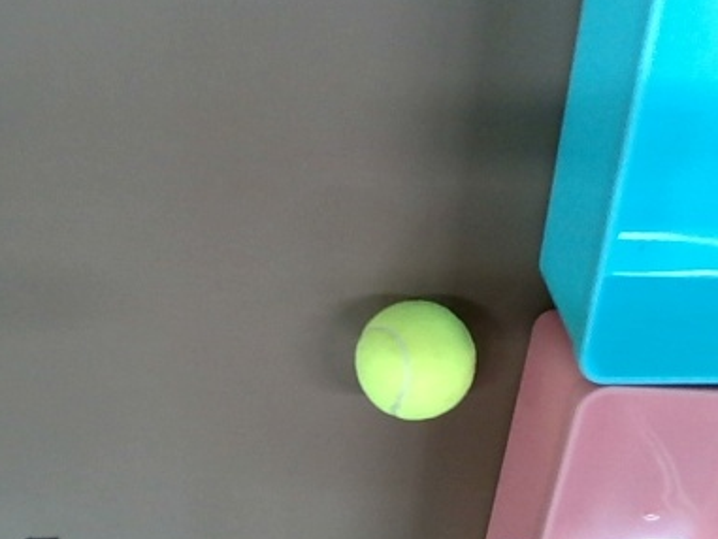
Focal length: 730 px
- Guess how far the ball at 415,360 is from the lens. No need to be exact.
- 38 cm
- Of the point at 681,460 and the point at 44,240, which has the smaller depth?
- the point at 44,240
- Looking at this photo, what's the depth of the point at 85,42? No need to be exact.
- 35 cm
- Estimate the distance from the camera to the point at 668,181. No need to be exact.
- 41 cm
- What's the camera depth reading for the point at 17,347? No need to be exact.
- 42 cm
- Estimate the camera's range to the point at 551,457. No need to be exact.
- 37 cm
